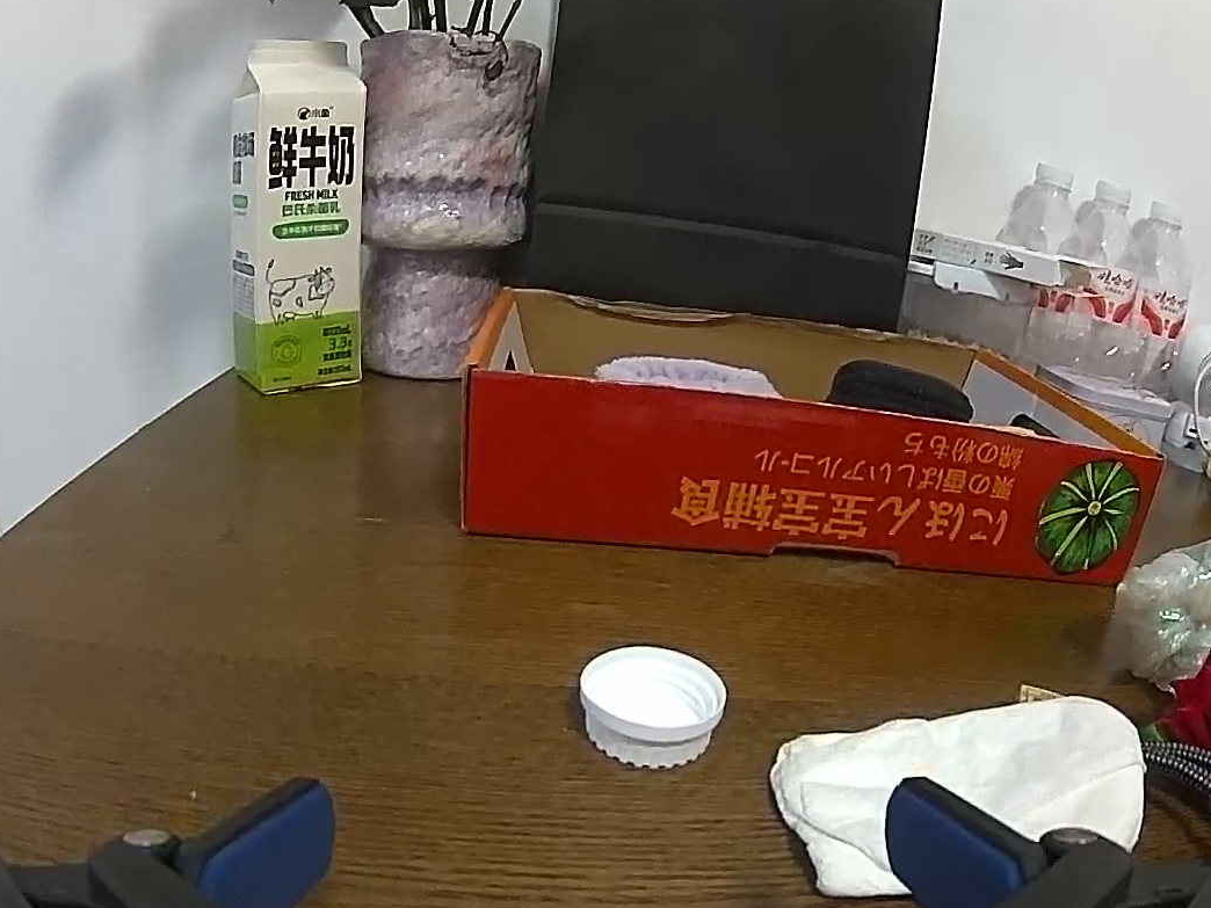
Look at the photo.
width of the white bottle cap @ (650, 701) (inches):
1.5
depth reading for the white bottle cap @ (650, 701) (inches):
9.3
camera depth of the red cardboard box (inches):
13.4
distance from the red cardboard box @ (572, 455) to the white bottle cap @ (650, 701) (inches):
5.3
